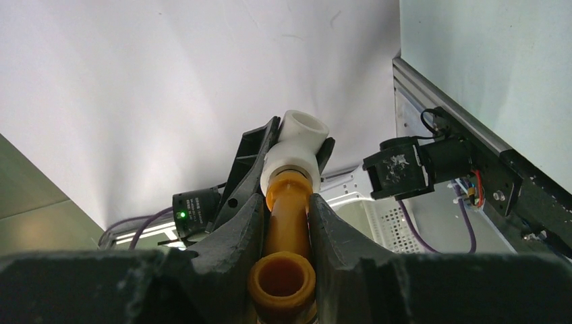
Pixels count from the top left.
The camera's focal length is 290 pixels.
Say the depth of the spot at (417, 179). Answer: Roughly 396 millimeters.
Can you measure the spot at (74, 222) to the spot at (535, 242)? Answer: My estimate is 1937 millimeters.
How far away does the spot at (79, 157) sit from the point where this was shot? Answer: It's about 739 millimeters away.
The spot at (277, 157) and the spot at (535, 242): how much farther off is the second one? Answer: It's 154 millimeters farther away.
